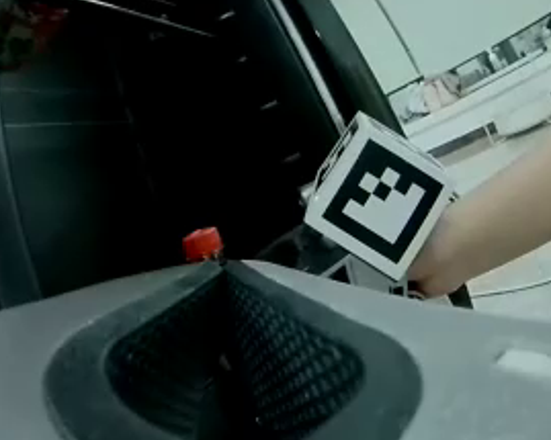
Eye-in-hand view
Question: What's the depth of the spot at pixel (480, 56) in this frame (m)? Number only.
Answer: 2.57

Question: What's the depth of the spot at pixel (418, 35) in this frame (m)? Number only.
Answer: 2.75

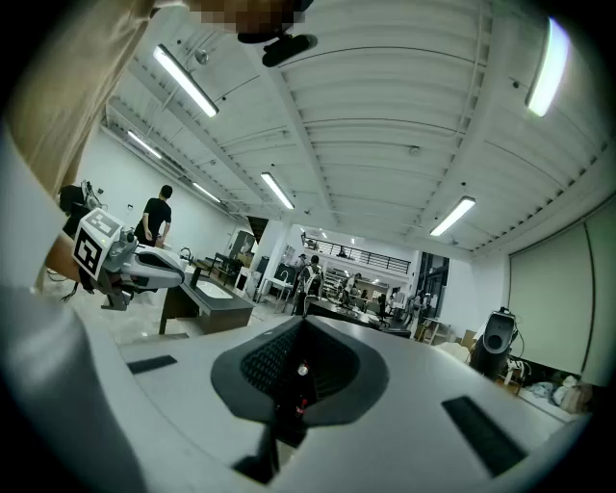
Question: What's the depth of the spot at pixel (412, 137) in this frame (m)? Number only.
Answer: 1.27

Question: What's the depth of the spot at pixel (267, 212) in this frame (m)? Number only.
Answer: 4.77

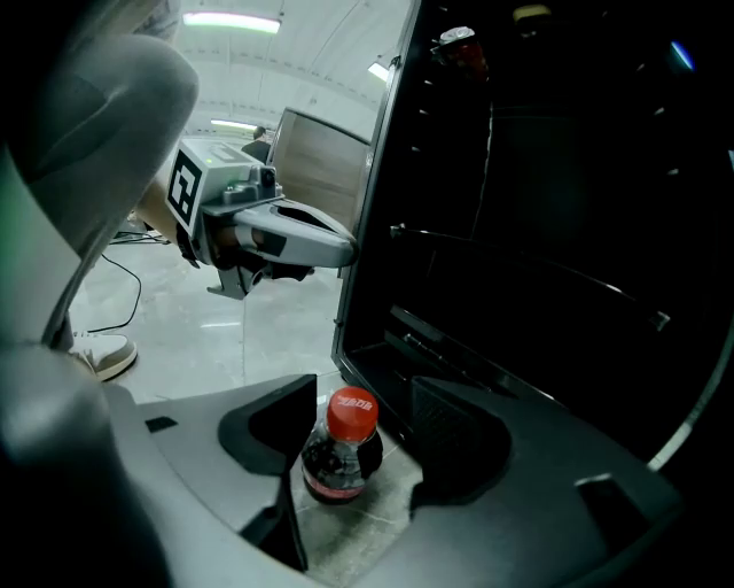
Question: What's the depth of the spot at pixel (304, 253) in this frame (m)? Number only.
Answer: 0.12

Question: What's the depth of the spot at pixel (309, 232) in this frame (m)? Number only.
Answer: 0.12

